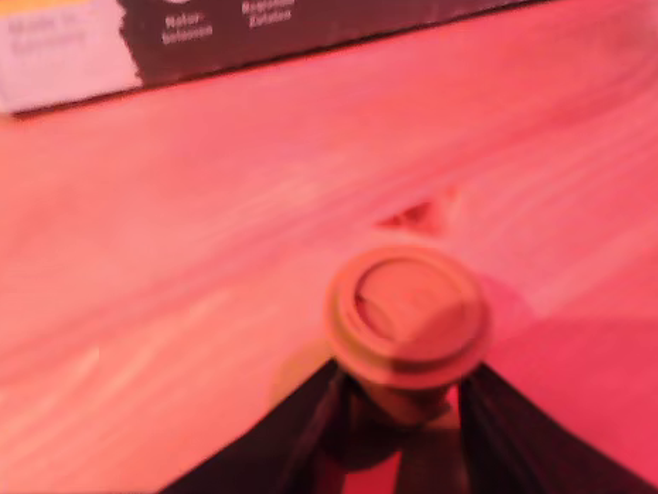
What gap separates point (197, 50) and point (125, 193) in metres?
0.054

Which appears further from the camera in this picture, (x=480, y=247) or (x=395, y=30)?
(x=395, y=30)

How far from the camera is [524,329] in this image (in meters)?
0.150

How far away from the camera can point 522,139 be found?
0.195 metres

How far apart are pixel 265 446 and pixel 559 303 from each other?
92 mm

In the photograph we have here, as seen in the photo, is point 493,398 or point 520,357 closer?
point 493,398

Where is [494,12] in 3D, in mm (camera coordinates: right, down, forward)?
(65, -92, 244)

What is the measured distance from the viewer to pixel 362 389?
4.72 inches

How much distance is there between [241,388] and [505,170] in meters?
0.100

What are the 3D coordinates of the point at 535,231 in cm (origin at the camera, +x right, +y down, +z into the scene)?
(5.6, -0.4, 17.0)

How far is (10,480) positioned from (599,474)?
0.350 feet

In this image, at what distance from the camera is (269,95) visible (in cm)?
20.7

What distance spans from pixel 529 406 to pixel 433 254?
1.39 inches

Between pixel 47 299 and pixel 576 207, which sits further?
pixel 576 207

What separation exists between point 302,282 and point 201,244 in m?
0.029

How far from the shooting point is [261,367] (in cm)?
14.3

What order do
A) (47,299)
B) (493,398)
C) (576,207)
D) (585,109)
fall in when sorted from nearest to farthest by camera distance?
(493,398), (47,299), (576,207), (585,109)

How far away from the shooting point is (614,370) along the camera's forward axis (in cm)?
14.2

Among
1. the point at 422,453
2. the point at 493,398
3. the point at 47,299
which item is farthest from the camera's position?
the point at 47,299

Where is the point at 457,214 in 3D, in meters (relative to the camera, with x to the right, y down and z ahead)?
(0.036, -0.009, 0.174)

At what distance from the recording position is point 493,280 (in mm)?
159

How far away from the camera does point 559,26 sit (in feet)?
0.782

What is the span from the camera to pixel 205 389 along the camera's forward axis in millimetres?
140
